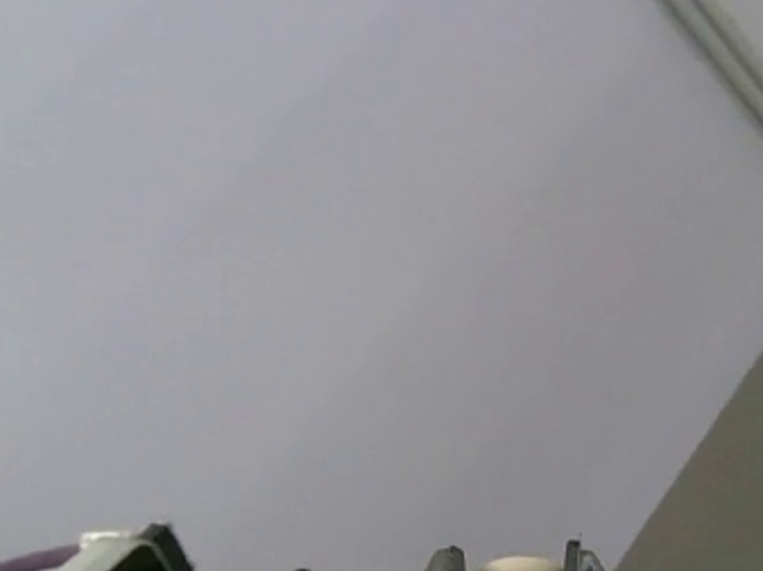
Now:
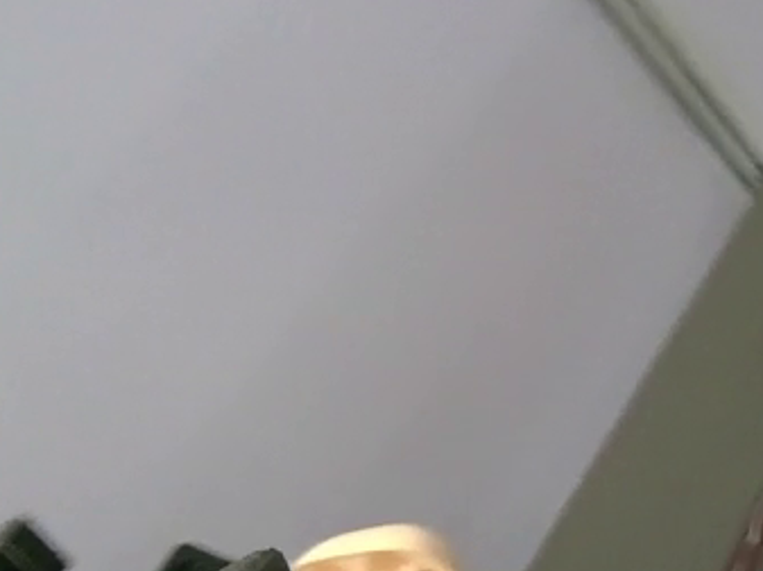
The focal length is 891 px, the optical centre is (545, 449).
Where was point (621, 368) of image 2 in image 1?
[700, 400]
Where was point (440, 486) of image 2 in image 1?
[514, 511]
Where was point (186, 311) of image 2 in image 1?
[278, 334]
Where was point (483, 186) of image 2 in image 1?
[568, 219]
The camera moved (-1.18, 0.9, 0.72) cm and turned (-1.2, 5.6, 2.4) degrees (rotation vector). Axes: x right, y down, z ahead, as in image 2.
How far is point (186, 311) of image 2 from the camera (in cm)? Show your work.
Same point in image 1: (278, 334)
Lens distortion: small
Corrected for the turn = (278, 334) rotated by (1.2, -5.6, -2.4) degrees = (174, 324)
Disparity in y = 324 - 311 = 13 px
Pixels from centre = 324 - 449 = -125 px
Depth = (focal length * move down - pixels from centre * move ahead) / disparity = (891 * 0.9 - (-125) * 0.72) / 13 = (801.9 - (-90)) / 13 = 891.9 / 13 = 68.6 cm
